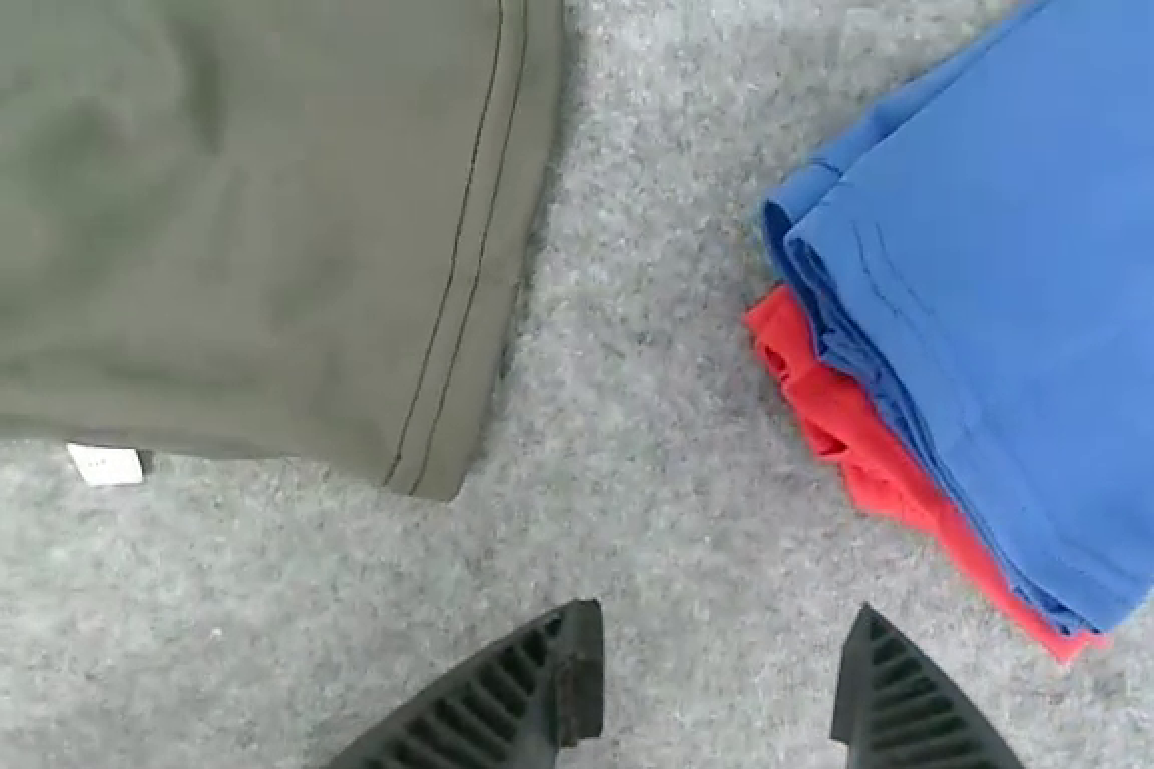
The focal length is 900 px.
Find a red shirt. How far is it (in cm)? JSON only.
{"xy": [858, 451], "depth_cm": 25.4}
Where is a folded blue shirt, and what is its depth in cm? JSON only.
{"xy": [1044, 261], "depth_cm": 24.3}
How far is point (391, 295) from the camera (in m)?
0.243
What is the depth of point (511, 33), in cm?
24.1
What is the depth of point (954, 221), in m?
0.233
